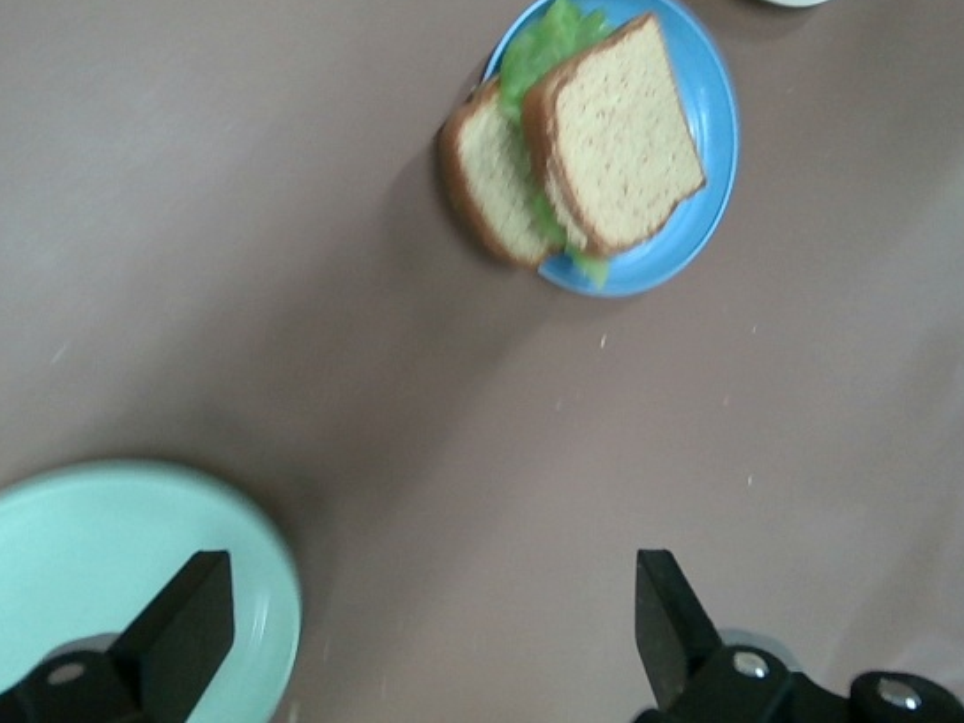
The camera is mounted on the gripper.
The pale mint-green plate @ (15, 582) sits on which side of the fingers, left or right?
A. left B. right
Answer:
A. left
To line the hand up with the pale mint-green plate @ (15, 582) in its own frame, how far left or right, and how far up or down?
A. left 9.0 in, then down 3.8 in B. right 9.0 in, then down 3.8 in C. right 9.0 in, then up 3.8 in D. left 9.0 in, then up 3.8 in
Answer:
A. left 9.0 in, then down 3.8 in
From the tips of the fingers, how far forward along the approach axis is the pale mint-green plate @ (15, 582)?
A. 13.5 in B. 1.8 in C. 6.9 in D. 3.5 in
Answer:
C. 6.9 in
